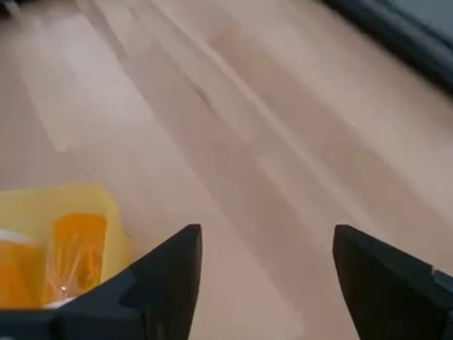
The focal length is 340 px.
<question>how far till the fingertips are even with the yellow bin at <23, 211>
(A) 17.9 cm
(B) 6.8 cm
(C) 11.0 cm
(D) 29.1 cm</question>
<answer>(C)</answer>
<question>Left/right offset of the yellow bin at <23, 211> with respect to the end effector?
(A) right 15.3 cm
(B) left 15.3 cm</question>
<answer>(B)</answer>
